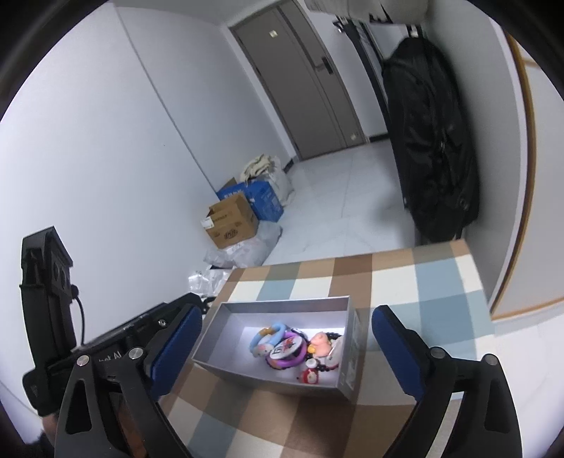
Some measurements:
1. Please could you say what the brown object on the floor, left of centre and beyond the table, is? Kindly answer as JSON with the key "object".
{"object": "cardboard box"}
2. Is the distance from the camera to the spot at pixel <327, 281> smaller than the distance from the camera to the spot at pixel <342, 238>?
Yes.
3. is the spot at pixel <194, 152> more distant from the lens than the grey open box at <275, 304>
Yes.
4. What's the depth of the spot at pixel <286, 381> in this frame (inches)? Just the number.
8.5
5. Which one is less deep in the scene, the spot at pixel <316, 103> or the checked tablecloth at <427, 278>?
checked tablecloth at <427, 278>
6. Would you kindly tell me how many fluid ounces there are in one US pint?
There are 16 US fluid ounces in one US pint.
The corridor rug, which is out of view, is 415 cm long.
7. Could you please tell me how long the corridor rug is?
415 cm
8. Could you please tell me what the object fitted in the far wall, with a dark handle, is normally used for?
It is normally used for entering or leaving a room and for closing it off.
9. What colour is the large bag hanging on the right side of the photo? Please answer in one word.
Black
